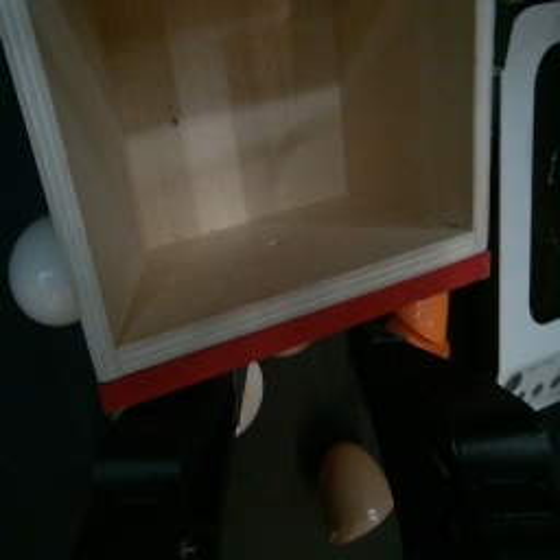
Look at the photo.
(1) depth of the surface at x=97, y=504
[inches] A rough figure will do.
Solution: 3 inches
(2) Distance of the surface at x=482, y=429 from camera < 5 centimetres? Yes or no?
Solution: no
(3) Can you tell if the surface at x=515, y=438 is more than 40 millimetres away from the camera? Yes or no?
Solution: yes
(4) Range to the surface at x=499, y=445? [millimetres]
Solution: 70 millimetres
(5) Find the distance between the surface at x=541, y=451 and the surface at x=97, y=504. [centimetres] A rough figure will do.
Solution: 9 centimetres
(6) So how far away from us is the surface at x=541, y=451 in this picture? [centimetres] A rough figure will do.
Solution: 7 centimetres
